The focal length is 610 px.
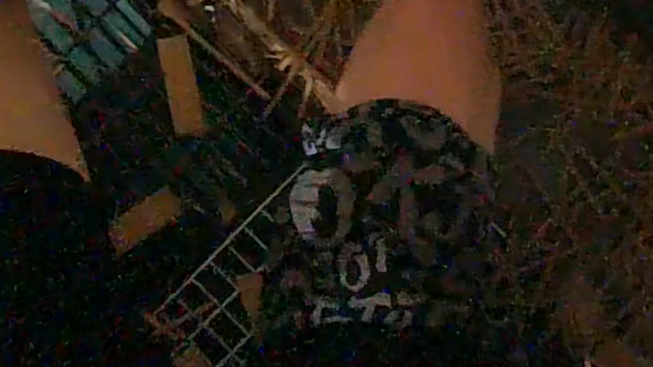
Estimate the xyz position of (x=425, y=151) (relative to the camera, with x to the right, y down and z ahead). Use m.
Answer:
(0.091, -0.029, 0.568)

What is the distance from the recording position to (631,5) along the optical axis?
791 mm

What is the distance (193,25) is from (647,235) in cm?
68.5

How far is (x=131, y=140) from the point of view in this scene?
34.60 inches

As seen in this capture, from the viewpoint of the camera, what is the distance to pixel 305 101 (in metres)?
0.86

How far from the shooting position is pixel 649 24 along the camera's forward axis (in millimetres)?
793

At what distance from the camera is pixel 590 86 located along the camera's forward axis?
82.0 cm

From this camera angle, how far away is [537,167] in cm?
84.4

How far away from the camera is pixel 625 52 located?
31.51 inches

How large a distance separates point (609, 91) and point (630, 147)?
0.08 meters

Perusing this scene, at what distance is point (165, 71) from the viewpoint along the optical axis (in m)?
0.88

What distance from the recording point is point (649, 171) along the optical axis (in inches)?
32.21

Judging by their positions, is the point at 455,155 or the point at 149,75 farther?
the point at 149,75

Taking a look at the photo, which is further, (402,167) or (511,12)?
(511,12)

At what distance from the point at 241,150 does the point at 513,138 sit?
1.246ft

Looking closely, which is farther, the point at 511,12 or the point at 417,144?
the point at 511,12

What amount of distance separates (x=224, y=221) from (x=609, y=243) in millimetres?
523

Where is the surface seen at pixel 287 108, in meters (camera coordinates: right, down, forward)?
(-0.055, -0.106, 0.861)

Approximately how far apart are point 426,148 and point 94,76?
1.772 feet

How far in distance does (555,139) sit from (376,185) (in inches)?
15.25

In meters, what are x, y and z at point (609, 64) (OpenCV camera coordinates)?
(0.371, -0.156, 0.809)
